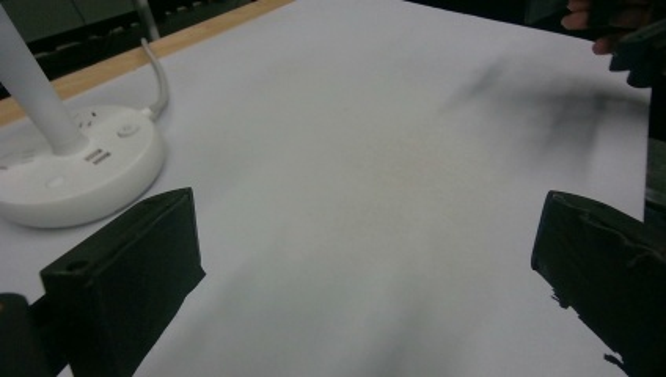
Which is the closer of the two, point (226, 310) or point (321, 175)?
point (226, 310)
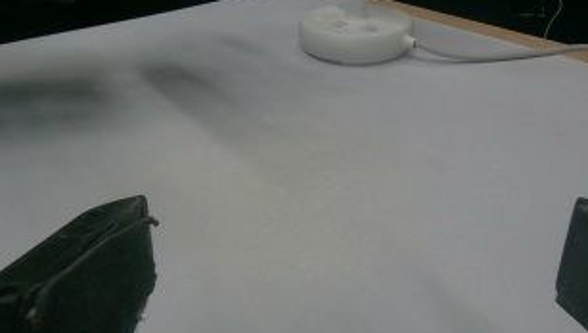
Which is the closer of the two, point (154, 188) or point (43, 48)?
point (154, 188)
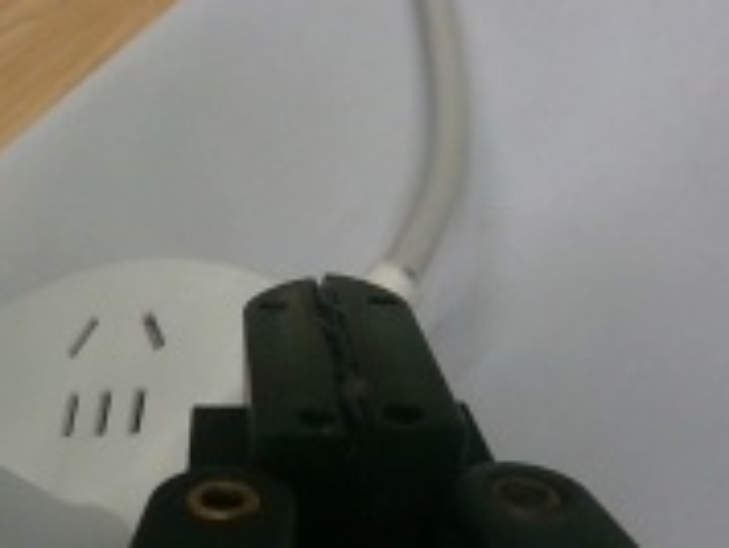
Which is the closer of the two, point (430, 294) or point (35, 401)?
point (35, 401)
